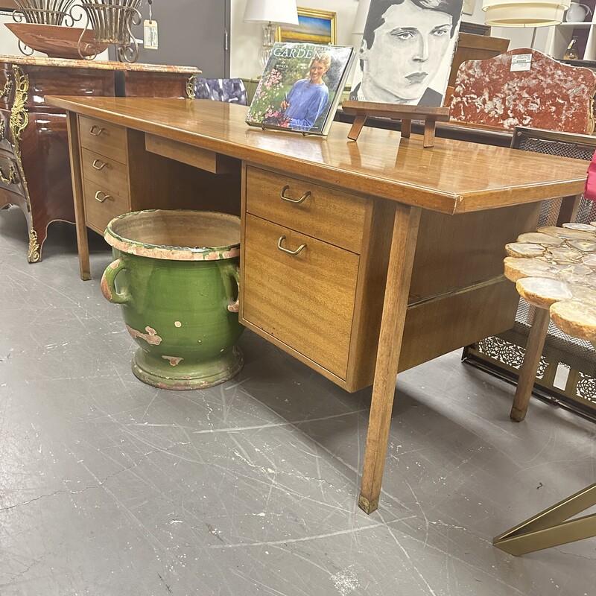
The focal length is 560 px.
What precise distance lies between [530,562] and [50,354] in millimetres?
1531

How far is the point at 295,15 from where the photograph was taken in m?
4.36

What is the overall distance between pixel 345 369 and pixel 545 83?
195 cm

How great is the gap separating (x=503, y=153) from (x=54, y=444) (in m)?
1.41

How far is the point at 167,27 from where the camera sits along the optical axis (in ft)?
14.1

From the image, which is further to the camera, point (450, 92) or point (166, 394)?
point (450, 92)

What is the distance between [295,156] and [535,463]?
1019 mm

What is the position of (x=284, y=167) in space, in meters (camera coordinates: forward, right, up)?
(1.16, -0.03, 0.27)

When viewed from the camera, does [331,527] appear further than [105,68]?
No

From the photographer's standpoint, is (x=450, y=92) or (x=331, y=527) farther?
(x=450, y=92)

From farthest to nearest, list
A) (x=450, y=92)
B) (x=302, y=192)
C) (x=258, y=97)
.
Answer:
(x=450, y=92)
(x=258, y=97)
(x=302, y=192)

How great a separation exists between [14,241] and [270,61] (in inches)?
79.2

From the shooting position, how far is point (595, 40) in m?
5.12

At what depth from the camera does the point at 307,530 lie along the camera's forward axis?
3.96 ft

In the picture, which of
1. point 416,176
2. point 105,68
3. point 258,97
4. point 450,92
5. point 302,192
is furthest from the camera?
point 450,92

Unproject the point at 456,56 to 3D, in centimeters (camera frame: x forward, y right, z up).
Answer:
(517, 147, 225)

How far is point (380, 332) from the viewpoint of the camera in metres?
1.12

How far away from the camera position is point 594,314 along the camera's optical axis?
2.70 feet

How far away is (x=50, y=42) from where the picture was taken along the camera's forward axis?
8.85 feet

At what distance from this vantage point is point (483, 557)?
3.82 feet

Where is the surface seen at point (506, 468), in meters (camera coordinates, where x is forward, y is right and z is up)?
(1.45, 0.54, -0.44)

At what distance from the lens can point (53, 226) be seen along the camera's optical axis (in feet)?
11.0

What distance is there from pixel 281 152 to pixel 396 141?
0.49m
